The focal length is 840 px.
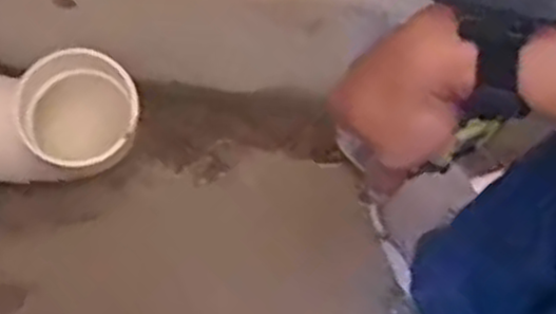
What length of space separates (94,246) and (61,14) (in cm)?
29.9

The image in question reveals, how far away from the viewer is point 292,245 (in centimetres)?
105.5

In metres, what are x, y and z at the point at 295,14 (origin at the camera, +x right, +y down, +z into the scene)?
(0.018, -0.142, 0.838)

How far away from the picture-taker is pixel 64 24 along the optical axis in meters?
0.88

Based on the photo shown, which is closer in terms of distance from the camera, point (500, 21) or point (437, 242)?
point (500, 21)

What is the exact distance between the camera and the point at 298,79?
3.125ft

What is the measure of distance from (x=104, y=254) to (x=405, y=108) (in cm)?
63.3

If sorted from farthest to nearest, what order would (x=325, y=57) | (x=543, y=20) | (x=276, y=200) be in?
(x=276, y=200)
(x=325, y=57)
(x=543, y=20)

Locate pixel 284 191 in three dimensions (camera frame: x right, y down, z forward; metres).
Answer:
(0.008, 0.043, 1.027)

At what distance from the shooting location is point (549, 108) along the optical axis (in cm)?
42.5

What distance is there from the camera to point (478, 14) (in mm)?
414

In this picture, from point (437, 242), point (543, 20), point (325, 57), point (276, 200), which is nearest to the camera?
point (543, 20)

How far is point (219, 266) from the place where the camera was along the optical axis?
1.06m

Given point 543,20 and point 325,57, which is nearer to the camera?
point 543,20

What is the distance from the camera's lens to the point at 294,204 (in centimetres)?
103.4

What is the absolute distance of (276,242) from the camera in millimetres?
1053

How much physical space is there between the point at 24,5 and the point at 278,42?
27.5 centimetres

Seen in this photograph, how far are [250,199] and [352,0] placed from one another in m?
0.32

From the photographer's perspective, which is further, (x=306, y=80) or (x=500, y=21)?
(x=306, y=80)

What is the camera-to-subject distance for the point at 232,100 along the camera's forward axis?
969 mm

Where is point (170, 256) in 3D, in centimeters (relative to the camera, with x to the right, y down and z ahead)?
(-13.5, 12.4, 103.8)

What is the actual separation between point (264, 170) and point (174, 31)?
0.669 feet

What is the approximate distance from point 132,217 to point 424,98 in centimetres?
61.9
